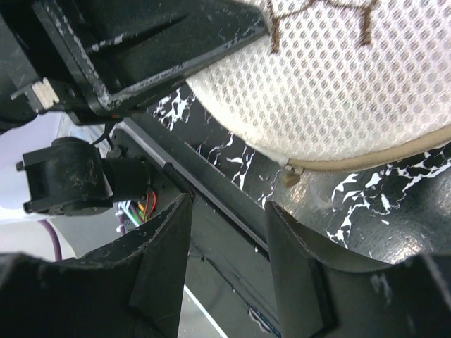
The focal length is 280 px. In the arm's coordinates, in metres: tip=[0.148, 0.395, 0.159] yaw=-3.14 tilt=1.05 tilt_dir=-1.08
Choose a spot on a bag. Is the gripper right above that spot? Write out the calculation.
Bag: pixel (338, 91)
Where the gripper would land: (322, 191)
Offset right in the picture ≈ 0.061 m
Offset up in the picture ≈ 0.052 m
Picture right, in the arm's axes = (cos(yaw), sin(yaw)) = (cos(-3.14), sin(-3.14)) = (-1.000, -0.002)
Picture up, in the arm's axes = (-sin(yaw), cos(yaw)) = (0.002, -1.000)
Move = offset right × picture right + offset up × picture up = 0.061 × (-1.000, -0.002) + 0.052 × (0.002, -1.000) = (-0.061, -0.052) m
Goal = tip + move = (0.148, 0.395) + (-0.061, -0.052) = (0.087, 0.343) m
Distance to move = √((-0.061)² + (-0.052)²) = 0.080 m
Lined up (within 0.02 m)? 0.080 ≥ 0.02, so no
